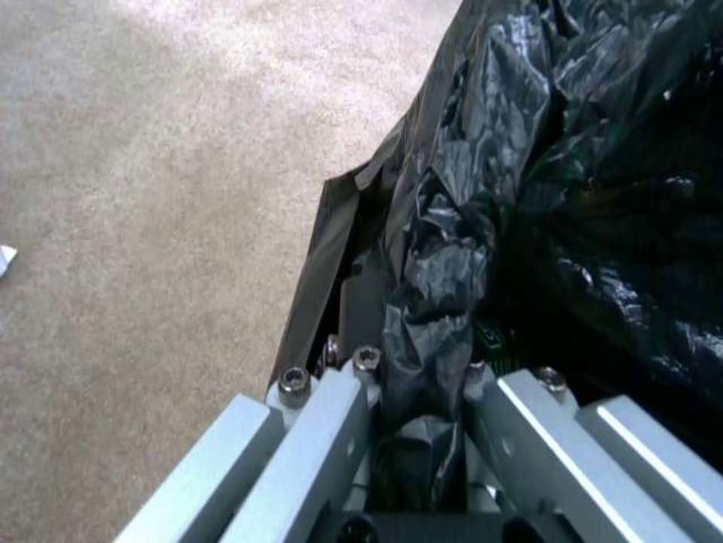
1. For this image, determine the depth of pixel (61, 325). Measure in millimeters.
396 mm.
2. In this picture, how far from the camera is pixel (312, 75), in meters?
0.78 m.
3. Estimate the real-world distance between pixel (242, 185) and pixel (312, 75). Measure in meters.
0.31 m.
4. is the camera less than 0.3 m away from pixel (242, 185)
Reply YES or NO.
NO.
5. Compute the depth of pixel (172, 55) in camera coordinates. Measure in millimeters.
707 mm.
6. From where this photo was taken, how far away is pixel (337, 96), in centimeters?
76 cm.
